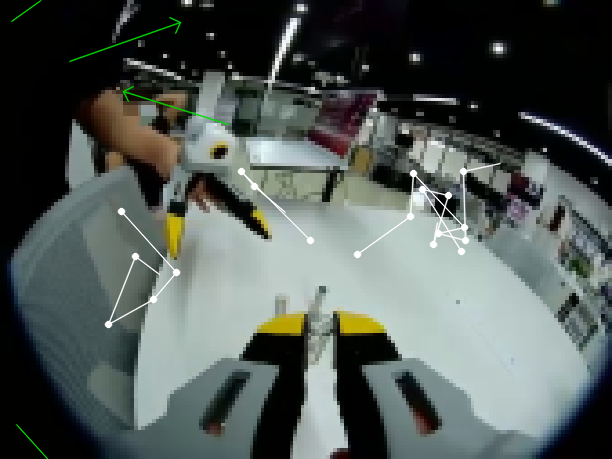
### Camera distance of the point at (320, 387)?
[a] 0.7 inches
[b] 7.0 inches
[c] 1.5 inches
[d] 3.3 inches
[b] 7.0 inches

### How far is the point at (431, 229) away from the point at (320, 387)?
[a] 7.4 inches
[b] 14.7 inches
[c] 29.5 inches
[c] 29.5 inches

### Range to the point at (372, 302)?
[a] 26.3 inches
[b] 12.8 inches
[b] 12.8 inches

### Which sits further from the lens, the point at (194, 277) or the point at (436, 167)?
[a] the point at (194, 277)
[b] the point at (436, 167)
[b] the point at (436, 167)

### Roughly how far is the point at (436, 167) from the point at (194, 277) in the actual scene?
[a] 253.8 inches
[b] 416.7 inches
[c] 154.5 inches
[a] 253.8 inches

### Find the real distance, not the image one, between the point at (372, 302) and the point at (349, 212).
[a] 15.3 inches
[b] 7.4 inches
[a] 15.3 inches

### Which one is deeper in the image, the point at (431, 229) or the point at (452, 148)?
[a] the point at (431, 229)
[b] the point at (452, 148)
[b] the point at (452, 148)

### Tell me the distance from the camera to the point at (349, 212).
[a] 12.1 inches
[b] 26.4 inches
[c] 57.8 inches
[b] 26.4 inches

